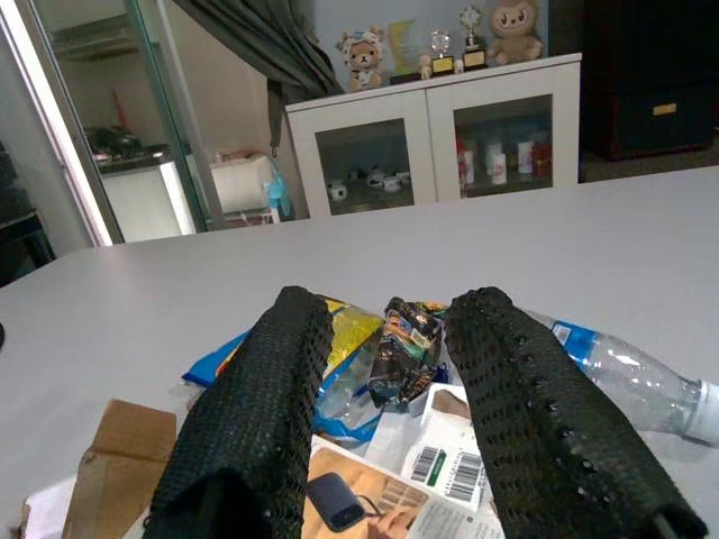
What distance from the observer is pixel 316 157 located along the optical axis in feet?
3.788

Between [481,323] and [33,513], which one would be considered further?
[33,513]

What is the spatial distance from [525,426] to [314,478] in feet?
0.496

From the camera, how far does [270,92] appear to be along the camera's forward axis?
4.607 feet

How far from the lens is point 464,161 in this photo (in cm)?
113.9

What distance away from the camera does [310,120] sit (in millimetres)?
1121

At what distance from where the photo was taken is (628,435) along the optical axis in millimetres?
61

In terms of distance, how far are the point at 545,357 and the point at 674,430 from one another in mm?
213

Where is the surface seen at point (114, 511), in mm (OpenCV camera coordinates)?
(-122, 122, 224)

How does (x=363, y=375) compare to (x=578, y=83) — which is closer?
(x=363, y=375)

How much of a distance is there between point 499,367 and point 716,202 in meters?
0.573

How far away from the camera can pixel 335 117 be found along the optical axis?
1.114 metres

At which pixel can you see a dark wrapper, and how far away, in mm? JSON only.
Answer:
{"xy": [404, 338], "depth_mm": 322}

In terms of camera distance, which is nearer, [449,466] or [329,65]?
[449,466]

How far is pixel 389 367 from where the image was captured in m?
0.291

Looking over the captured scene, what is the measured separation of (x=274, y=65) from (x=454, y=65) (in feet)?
1.706

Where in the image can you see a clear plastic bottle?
[611,365]

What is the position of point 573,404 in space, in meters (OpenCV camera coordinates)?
(0.030, 0.019, 0.063)

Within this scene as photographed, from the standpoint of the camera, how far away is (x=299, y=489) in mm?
68
